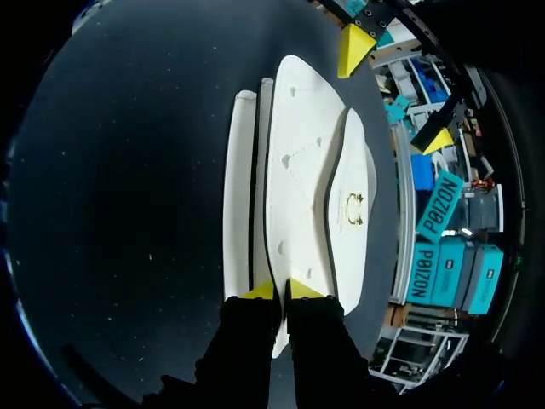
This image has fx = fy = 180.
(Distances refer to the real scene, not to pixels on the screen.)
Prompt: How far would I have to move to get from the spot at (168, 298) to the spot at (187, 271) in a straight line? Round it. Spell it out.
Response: One inch

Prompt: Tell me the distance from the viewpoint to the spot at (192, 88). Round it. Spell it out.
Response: Four inches

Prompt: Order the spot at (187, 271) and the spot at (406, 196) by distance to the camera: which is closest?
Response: The spot at (187, 271)

